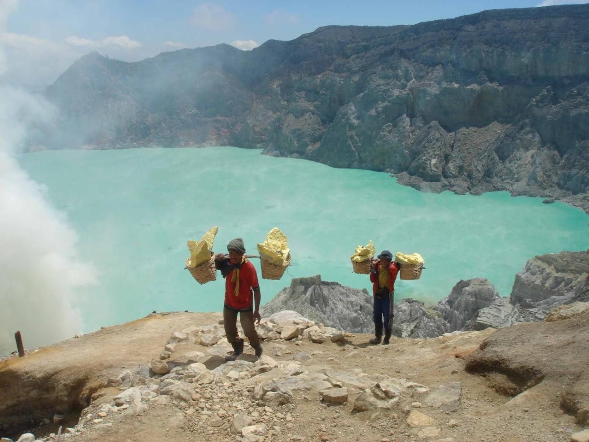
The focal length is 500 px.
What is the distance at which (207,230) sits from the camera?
20.6 m

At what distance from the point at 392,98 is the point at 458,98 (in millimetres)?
4103

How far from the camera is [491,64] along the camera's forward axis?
94.8 ft

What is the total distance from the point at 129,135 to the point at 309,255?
3231 centimetres

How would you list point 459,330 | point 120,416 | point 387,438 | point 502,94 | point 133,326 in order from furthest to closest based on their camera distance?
1. point 502,94
2. point 459,330
3. point 133,326
4. point 120,416
5. point 387,438

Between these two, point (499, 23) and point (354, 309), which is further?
point (499, 23)

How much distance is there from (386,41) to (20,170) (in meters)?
25.8

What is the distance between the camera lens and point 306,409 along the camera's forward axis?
381cm

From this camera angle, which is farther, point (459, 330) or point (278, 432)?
point (459, 330)

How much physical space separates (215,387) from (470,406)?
206 centimetres

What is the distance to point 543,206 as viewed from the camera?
2259 cm

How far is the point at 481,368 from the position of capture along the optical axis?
4191 mm

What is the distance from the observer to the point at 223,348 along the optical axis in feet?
18.2

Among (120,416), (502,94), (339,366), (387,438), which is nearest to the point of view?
(387,438)

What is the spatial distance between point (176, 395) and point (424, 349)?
2866 millimetres

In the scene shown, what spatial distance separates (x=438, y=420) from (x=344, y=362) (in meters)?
1.92

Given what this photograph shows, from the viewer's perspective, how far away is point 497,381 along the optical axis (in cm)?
395

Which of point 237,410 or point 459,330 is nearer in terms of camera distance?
point 237,410

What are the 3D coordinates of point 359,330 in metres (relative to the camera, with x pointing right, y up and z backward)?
(1.33, -2.23, -10.15)

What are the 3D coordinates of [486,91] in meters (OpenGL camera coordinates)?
(10.88, 7.30, -28.25)

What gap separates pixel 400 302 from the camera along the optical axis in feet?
39.0

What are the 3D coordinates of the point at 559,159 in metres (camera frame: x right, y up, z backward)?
(13.30, 3.07, -25.05)

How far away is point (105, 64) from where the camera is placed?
49.7 metres
